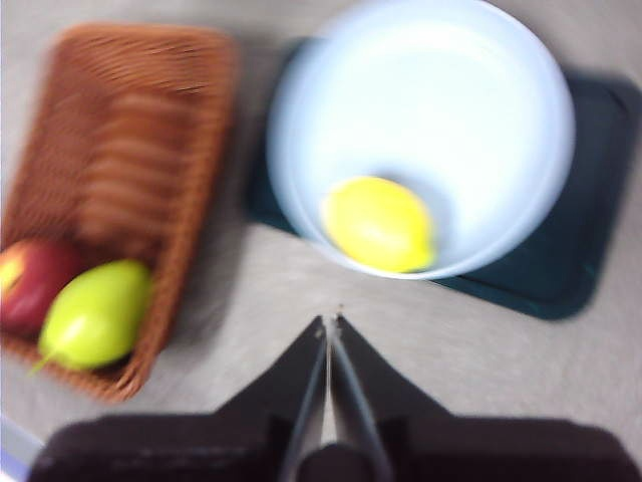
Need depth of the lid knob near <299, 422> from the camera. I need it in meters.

Can't see any lid knob.

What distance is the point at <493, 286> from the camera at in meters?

0.297 m.

